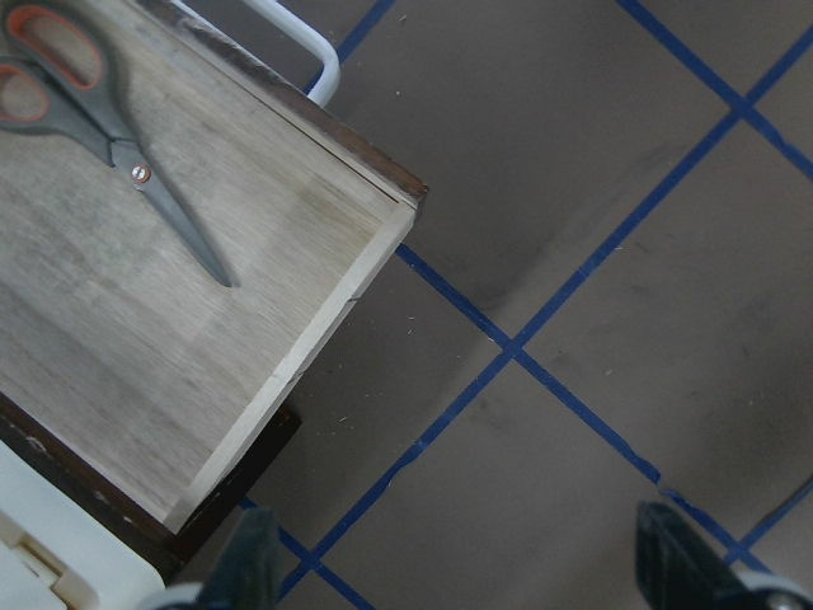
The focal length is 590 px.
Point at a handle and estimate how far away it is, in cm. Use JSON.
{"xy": [52, 34], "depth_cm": 33.7}
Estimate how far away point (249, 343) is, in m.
0.341
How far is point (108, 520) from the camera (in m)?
0.259
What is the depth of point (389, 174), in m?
0.277
